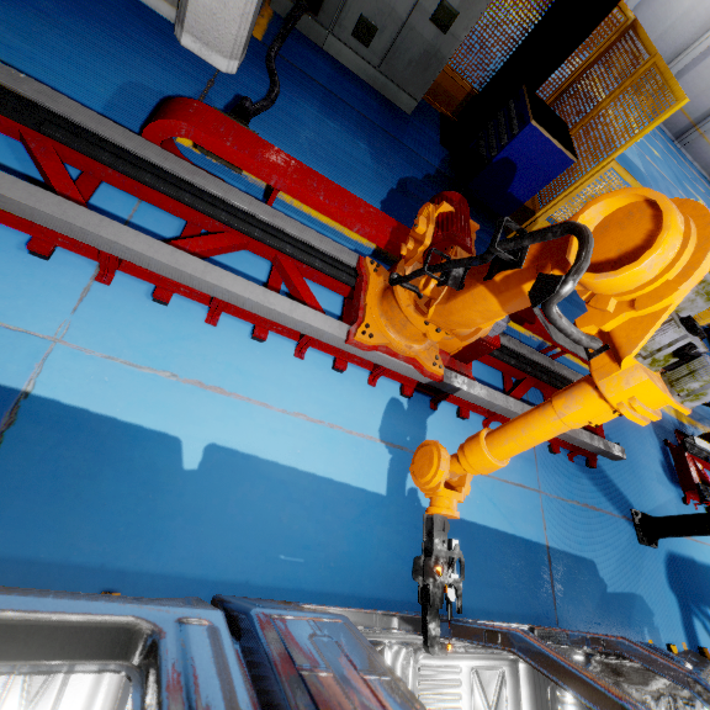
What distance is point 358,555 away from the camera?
2560 mm

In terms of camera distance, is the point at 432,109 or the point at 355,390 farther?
the point at 432,109

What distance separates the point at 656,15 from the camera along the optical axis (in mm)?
16913

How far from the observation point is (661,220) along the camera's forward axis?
114 centimetres

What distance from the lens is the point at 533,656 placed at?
1414 millimetres

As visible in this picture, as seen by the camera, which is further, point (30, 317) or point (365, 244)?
point (365, 244)

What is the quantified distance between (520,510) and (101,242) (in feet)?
12.3

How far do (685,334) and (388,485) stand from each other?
7.07ft

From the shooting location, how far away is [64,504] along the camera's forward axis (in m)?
1.92

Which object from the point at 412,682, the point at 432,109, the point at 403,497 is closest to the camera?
the point at 412,682

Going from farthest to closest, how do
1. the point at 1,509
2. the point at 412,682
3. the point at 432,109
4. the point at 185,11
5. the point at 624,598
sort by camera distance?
the point at 432,109
the point at 624,598
the point at 185,11
the point at 412,682
the point at 1,509

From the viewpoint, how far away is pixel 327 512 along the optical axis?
8.44ft

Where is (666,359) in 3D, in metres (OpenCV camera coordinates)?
(0.98, 0.01, 1.22)

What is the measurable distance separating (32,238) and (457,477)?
267 centimetres

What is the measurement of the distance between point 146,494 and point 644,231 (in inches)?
96.4

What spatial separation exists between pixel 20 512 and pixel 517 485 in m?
3.55

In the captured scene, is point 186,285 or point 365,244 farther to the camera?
point 365,244

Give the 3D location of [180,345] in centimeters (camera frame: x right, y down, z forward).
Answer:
(-110, -6, 252)

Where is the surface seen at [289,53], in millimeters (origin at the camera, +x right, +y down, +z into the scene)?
(-740, -3420, 4533)

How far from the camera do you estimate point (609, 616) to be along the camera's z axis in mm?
3551

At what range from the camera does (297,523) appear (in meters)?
2.45

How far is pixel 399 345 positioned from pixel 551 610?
102 inches

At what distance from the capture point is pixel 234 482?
235 centimetres
